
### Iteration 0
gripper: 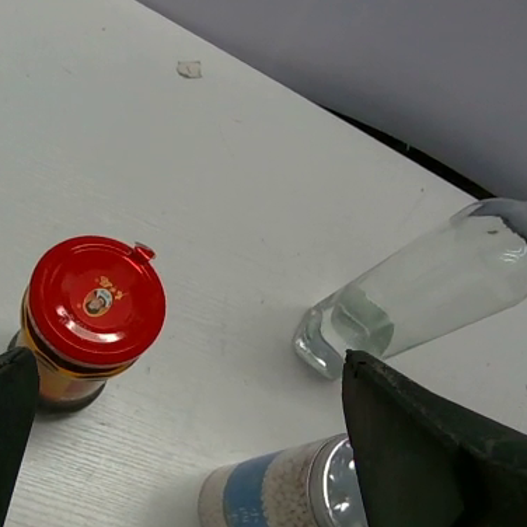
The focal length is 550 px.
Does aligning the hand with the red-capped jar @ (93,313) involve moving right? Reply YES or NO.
NO
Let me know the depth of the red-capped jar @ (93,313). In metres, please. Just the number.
0.254

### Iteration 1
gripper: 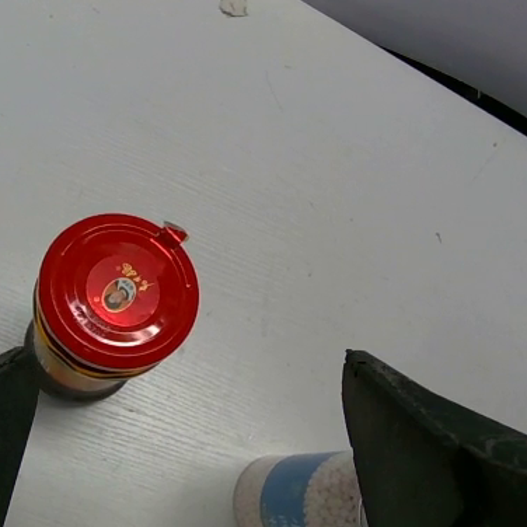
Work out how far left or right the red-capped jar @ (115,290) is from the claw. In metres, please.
0.031 to the left

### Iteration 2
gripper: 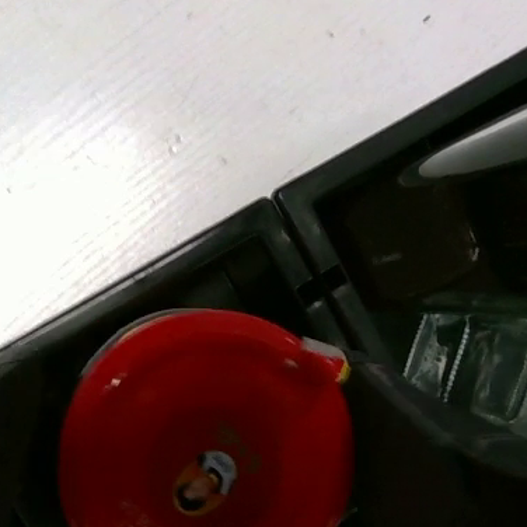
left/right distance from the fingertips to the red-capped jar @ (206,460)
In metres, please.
0.006 to the right
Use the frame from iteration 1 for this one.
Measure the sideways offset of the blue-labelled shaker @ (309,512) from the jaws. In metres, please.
0.054 to the right
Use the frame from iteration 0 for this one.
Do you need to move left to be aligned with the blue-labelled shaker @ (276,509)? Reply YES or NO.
NO
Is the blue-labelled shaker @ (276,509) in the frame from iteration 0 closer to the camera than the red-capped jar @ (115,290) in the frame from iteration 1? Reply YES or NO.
NO
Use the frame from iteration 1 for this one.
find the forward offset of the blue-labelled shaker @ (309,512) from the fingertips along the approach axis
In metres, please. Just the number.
0.006
